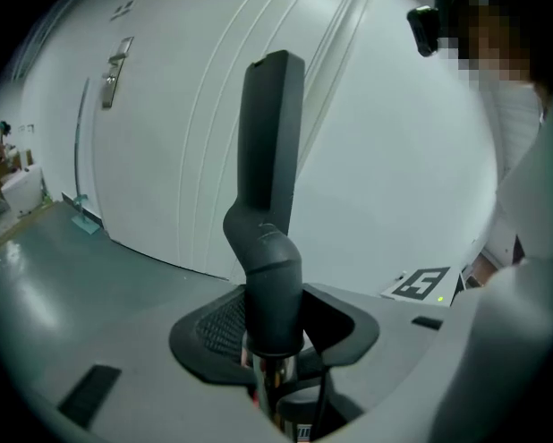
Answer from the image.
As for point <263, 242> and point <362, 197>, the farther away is point <362, 197>.
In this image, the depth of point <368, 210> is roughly fifty-seven centimetres.
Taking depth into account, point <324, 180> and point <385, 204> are thirty-seven centimetres apart.
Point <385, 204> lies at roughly fifty-six centimetres from the camera.
